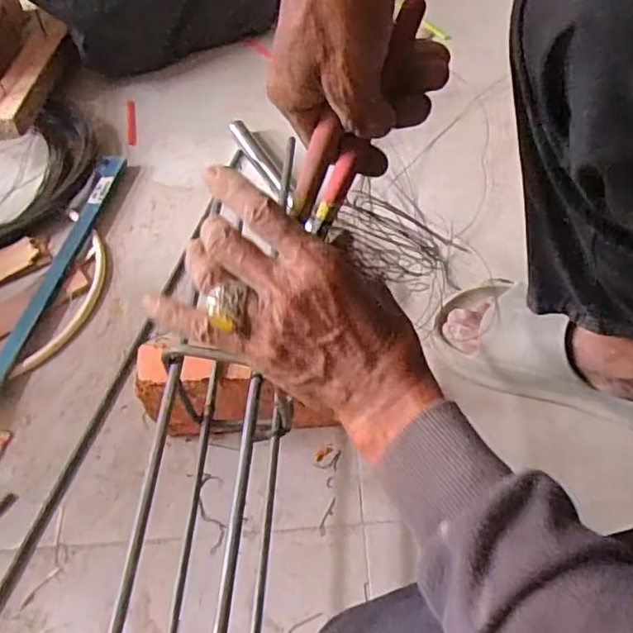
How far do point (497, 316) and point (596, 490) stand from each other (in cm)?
18.1

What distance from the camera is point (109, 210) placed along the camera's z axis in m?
0.780

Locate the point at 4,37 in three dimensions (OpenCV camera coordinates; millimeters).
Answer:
(-488, -436, 928)

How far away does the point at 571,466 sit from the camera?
556mm

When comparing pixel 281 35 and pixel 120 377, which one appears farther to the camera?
pixel 120 377

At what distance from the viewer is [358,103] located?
11.75 inches

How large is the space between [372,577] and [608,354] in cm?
27.6

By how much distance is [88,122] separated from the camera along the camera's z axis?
0.847 meters

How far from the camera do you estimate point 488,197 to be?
0.744 m

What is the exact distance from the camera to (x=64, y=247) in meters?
0.745

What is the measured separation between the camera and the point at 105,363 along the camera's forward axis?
65.0cm

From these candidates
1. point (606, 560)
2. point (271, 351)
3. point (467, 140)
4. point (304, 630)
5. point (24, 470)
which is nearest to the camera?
point (606, 560)

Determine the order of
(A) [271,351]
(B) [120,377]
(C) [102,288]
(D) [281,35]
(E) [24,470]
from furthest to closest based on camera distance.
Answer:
(C) [102,288] > (B) [120,377] > (E) [24,470] > (A) [271,351] > (D) [281,35]

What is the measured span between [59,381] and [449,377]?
0.413m

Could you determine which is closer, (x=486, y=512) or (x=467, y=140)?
(x=486, y=512)

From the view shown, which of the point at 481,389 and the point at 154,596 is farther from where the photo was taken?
the point at 481,389

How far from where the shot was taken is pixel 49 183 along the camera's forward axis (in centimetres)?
76.7

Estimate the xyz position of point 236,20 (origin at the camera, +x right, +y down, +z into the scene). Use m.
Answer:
(-0.129, -0.480, 0.960)

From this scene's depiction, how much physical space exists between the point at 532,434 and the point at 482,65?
586 millimetres

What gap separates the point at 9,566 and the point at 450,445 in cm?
45.4

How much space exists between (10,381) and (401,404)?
0.496m

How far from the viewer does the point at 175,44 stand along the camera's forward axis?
935 millimetres

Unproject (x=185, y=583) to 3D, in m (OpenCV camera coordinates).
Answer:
(-0.114, 0.232, 0.516)
